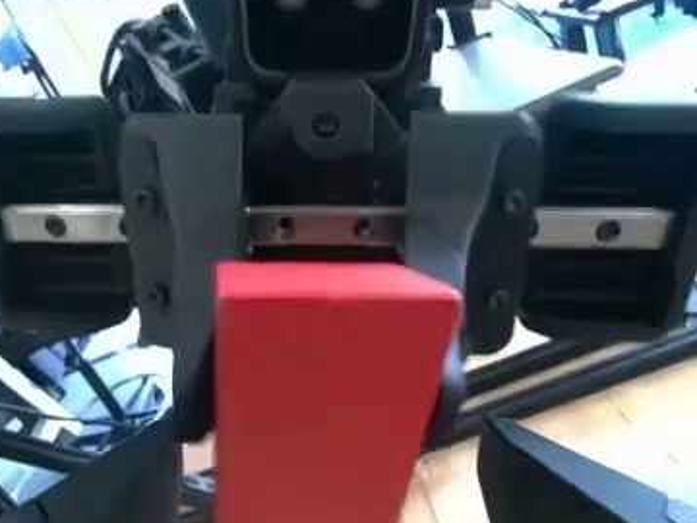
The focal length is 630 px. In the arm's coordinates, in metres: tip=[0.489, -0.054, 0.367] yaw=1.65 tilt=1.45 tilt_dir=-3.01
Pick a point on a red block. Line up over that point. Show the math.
Red block: at (332, 341)
Spot straight below the gripper: below the image
Gap right in the image ≈ 0.008 m
Gap up in the image ≈ -0.014 m, ignoring height (the point only appears above the landing spot because of the viewpoint)
Image right, in the arm's axes = (cos(yaw), sin(yaw)) = (cos(1.65), sin(1.65)) = (-0.079, 0.997)
Image up, in the arm's axes = (-sin(yaw), cos(yaw)) = (-0.997, -0.079)
Move = gap right × image right + gap up × image up = 0.008 × (-0.079, 0.997) + (-0.014) × (-0.997, -0.079) = (0.013, 0.009) m
Target = tip + move = (0.489, -0.054) + (0.013, 0.009) = (0.502, -0.045) m
Length of the move = √(0.013² + 0.009²) = 0.016 m
Already lined up (within 0.02 m)? 0.016 < 0.02, so yes
